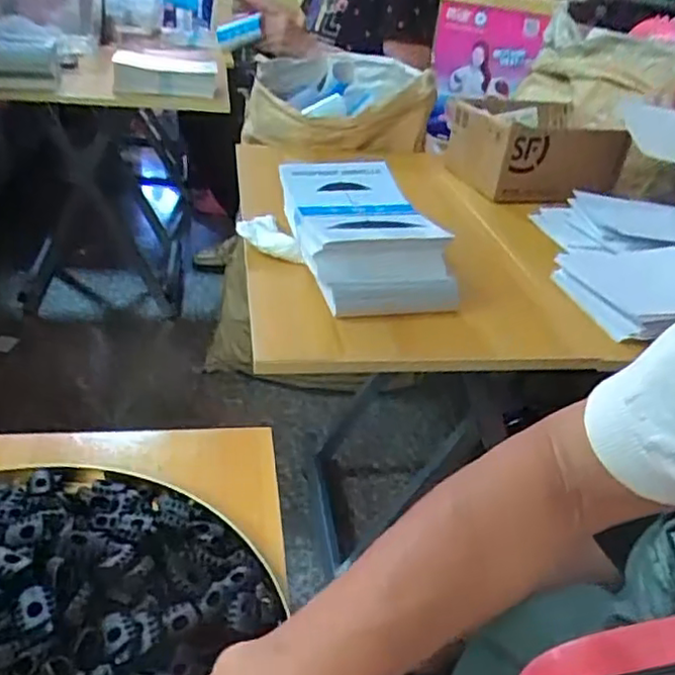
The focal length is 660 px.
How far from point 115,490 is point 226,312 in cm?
95.6

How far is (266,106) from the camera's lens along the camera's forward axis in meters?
0.976

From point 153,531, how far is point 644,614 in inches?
14.49

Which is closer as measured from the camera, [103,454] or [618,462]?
[618,462]

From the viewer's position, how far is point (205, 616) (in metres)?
0.329

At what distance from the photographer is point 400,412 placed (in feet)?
4.197

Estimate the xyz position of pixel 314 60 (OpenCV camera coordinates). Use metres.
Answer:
(-0.042, -0.518, 1.227)

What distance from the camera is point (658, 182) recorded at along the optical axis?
1175 millimetres

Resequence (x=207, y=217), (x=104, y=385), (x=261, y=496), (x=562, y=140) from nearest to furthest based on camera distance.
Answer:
(x=261, y=496) → (x=562, y=140) → (x=104, y=385) → (x=207, y=217)

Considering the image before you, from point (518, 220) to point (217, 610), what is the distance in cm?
71.3

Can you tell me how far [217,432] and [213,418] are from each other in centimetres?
89.9

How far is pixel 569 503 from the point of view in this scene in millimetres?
328

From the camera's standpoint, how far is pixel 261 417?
135.9 centimetres

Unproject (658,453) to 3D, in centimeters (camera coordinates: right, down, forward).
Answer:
(14.1, 5.1, 28.8)

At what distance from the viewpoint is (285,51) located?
4.014 feet

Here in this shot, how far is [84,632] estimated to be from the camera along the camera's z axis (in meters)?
0.301

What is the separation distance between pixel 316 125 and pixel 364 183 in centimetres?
34.7

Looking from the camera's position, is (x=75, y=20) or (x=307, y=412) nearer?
(x=307, y=412)

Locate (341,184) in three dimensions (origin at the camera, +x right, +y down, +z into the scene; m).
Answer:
(0.004, -0.161, 0.692)

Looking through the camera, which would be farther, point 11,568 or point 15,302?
point 15,302

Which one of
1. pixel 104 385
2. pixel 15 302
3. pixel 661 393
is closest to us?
pixel 661 393

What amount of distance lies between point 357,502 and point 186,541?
85.4 centimetres

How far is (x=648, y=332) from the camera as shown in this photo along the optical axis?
58.6 cm
